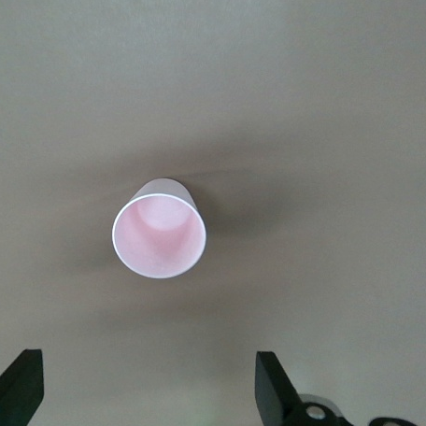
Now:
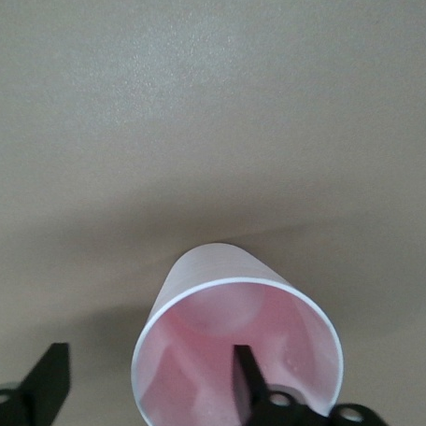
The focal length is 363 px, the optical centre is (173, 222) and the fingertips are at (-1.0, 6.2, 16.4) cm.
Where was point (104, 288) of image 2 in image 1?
[101, 200]
